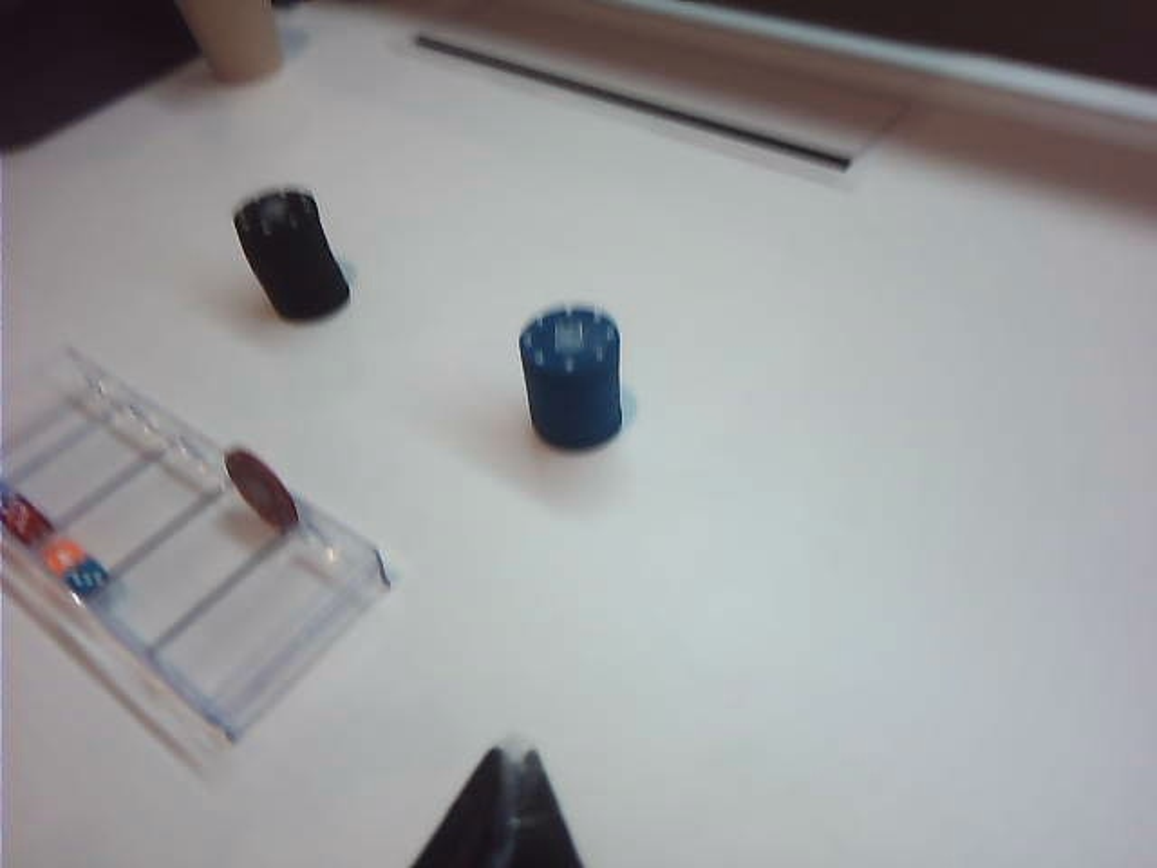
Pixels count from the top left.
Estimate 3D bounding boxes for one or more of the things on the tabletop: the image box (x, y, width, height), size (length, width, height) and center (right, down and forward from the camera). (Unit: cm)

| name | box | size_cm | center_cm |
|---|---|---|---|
| blue poker chip stack | [519, 307, 103, 141] | [3.7, 3.2, 5.4] | [-0.1, -1.8, 33.6] |

